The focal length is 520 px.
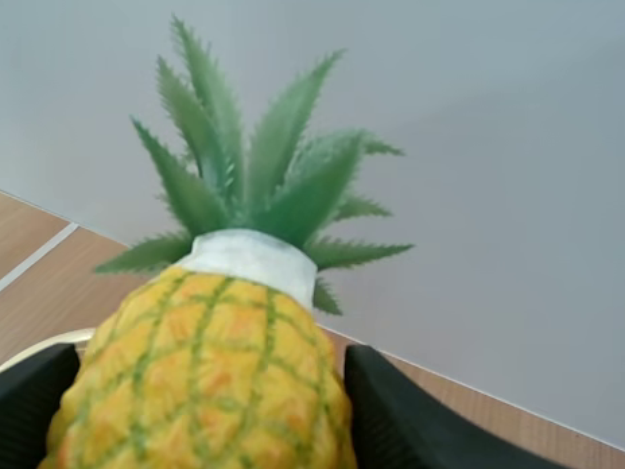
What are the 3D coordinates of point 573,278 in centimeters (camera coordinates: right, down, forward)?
(16.2, 2.7, 33.9)

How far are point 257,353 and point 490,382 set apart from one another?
0.390 metres

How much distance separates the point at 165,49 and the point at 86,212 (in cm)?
24.7

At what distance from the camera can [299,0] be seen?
296 millimetres

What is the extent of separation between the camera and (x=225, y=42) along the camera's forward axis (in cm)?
33.4

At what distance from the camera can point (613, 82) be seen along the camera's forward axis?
0.849 feet

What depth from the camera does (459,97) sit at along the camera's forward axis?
0.294m

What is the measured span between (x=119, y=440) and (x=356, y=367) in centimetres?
4.8

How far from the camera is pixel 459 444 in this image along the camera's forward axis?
0.074m

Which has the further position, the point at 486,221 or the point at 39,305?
the point at 39,305

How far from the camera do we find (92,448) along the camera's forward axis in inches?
3.15

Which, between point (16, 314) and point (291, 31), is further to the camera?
point (16, 314)

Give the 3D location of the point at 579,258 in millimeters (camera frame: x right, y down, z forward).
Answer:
(161, 14, 328)

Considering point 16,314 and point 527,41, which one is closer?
point 527,41

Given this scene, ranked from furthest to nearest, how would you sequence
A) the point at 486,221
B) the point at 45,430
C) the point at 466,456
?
1. the point at 486,221
2. the point at 45,430
3. the point at 466,456

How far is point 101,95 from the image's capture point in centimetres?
41.4

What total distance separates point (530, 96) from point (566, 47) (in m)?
0.029

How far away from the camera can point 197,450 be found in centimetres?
7.6

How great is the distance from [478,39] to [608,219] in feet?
0.413

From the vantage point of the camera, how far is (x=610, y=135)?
275 millimetres

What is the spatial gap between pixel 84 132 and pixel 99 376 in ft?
1.382

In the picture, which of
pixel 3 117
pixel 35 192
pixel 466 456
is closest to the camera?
pixel 466 456

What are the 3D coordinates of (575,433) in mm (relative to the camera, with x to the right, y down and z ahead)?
(205, 155, 424)
